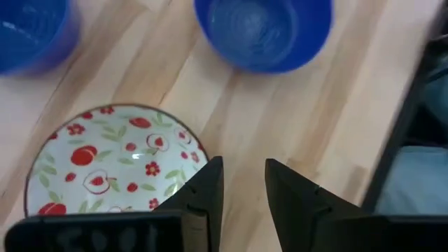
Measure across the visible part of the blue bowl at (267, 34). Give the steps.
Physical span ≈ 10.8 cm
Opposite edges: (206, 36), (327, 36)
Span in pixels = 327 − 206 = 121 px
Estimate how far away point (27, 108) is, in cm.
19.3
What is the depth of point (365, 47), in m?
0.252
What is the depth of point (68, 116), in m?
0.199
